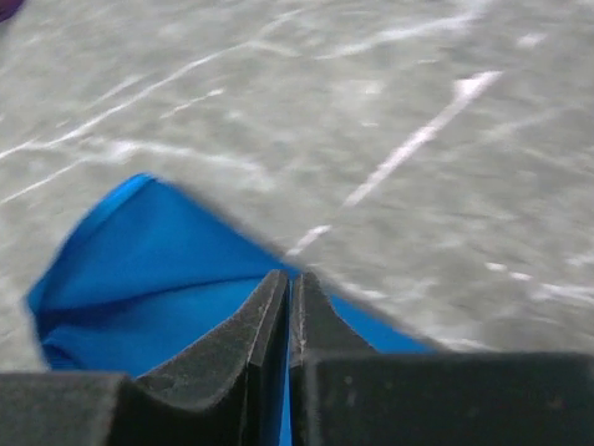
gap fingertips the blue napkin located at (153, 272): 134 mm
